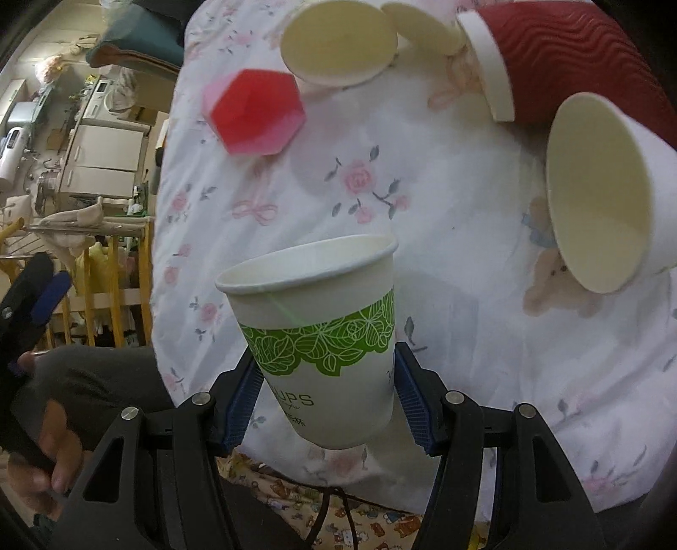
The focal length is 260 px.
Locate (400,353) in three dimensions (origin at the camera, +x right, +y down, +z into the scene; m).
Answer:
(0.030, 0.029, 0.102)

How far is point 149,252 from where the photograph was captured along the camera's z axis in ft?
3.857

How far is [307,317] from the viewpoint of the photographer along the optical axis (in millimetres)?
71

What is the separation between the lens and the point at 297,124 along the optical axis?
162 mm

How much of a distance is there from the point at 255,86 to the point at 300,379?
164 mm

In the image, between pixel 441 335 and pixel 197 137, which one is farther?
pixel 197 137

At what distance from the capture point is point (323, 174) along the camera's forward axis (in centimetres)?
15.5

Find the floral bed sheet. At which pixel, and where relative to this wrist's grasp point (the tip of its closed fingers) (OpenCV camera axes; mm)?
[423, 237], offset (47, -59, -6)

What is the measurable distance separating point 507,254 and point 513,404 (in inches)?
2.74

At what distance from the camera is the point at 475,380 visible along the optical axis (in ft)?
0.337

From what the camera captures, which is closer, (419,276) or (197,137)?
(419,276)

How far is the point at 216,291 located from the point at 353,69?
196 millimetres

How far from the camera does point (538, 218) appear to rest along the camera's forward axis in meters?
0.089

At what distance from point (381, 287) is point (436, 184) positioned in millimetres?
75

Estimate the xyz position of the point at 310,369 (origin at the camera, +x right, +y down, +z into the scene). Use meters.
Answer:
(-0.006, 0.027, 0.078)

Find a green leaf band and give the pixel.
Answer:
(322,338)

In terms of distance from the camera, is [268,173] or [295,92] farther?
[268,173]

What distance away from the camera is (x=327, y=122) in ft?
0.501

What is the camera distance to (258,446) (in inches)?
6.65
